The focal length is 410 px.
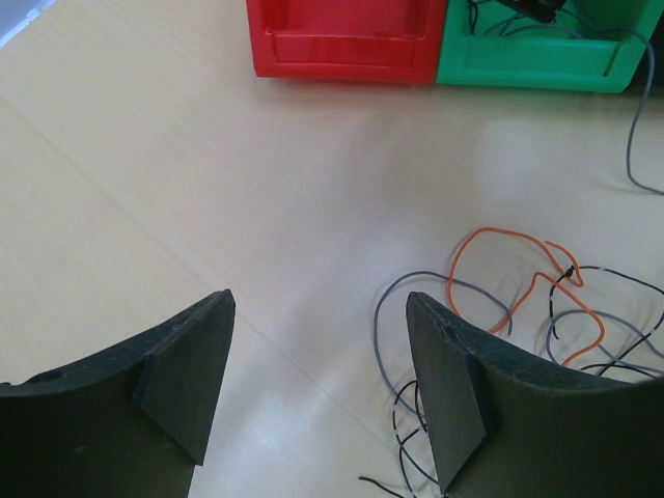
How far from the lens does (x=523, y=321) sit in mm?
254

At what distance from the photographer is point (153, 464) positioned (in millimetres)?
84

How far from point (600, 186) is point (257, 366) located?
0.256 meters

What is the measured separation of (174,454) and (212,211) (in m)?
0.205

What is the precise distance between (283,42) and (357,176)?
0.098 metres

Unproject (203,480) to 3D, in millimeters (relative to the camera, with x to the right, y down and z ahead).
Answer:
(-79, 136, 241)

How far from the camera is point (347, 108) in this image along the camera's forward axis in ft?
0.960

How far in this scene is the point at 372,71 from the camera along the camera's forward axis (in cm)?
26.5

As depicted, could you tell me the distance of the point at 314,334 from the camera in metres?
0.258

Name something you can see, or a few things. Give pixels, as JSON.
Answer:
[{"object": "orange cable", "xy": [527, 237]}, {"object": "grey cable", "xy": [376, 335]}]

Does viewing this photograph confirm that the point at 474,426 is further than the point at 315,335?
No

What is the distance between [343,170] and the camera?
0.282 m

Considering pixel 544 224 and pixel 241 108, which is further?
pixel 241 108

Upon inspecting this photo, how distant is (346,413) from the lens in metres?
0.246

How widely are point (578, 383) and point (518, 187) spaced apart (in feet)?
0.767

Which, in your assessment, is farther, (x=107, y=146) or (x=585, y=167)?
(x=107, y=146)

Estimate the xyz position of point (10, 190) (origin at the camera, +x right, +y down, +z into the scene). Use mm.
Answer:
(-235, -47, 291)

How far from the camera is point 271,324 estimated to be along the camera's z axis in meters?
0.261
